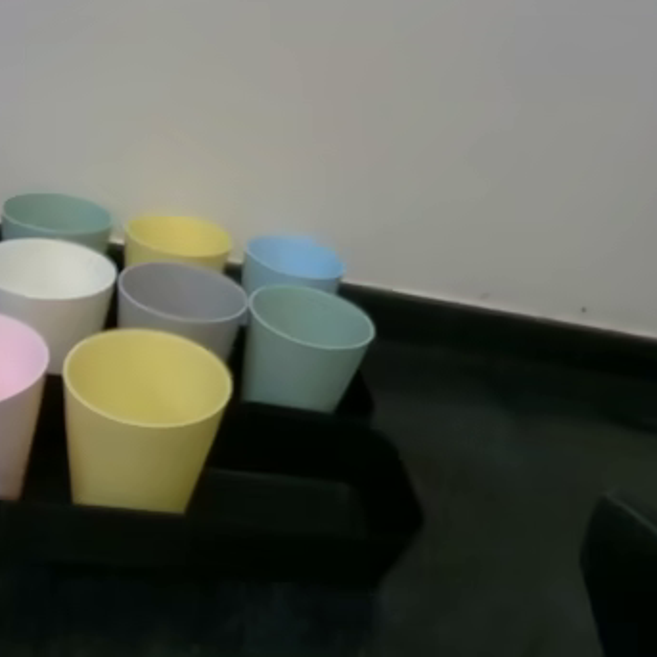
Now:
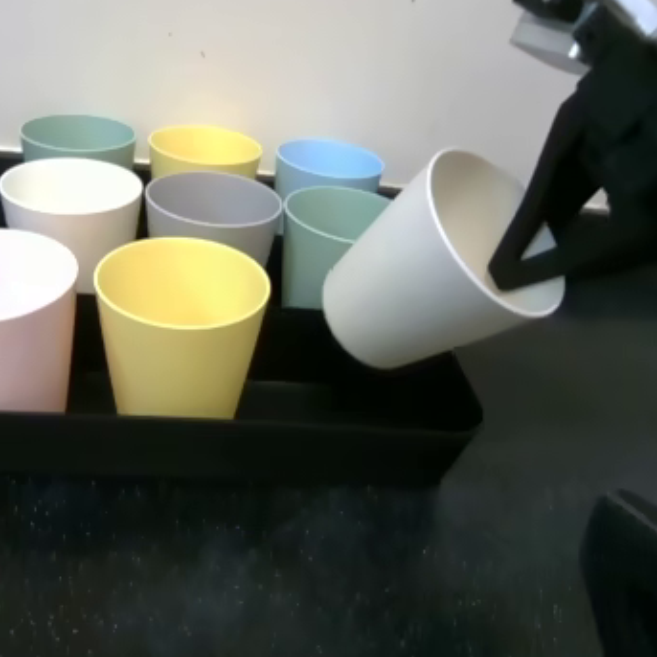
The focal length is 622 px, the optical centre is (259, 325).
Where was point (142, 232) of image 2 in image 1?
[112, 319]
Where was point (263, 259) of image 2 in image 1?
[226, 352]
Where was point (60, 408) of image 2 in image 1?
[15, 494]
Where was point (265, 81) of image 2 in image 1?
[238, 179]
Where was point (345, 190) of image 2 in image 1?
[307, 291]
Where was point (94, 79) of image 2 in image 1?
[77, 163]
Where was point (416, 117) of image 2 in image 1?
[377, 223]
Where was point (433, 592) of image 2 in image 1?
out of view
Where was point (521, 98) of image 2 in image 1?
[473, 214]
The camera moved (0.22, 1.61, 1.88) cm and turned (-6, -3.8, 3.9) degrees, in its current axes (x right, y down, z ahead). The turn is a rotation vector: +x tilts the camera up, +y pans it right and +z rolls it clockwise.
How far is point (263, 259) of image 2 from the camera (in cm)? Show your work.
Same point in image 1: (226, 352)
Lens distortion: small
Without the rotation = (226, 352) rotated by (6, 3.8, -3.9) degrees = (267, 288)
Disparity in y = 288 − 259 = 29 px
Pixels from centre = 288 − 325 = -37 px
Depth = (focal length × move down − pixels from centre × move ahead) ÷ disparity = (622 × 1.61 − (-37) × 1.88) ÷ 29 = (1001.42 − (-69.56)) ÷ 29 = 1070.98 ÷ 29 = 36.9 cm
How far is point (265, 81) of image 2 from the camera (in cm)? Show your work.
Same point in image 1: (238, 179)
Lens distortion: small
Without the rotation = (238, 179) rotated by (6, 3.8, -3.9) degrees = (267, 109)
Disparity in y = 109 − 81 = 28 px
Pixels from centre = 109 − 325 = -216 px
Depth = (focal length × move down − pixels from centre × move ahead) ÷ disparity = (622 × 1.61 − (-216) × 1.88) ÷ 28 = (1001.42 − (-406.08)) ÷ 28 = 1407.5 ÷ 28 = 50.3 cm
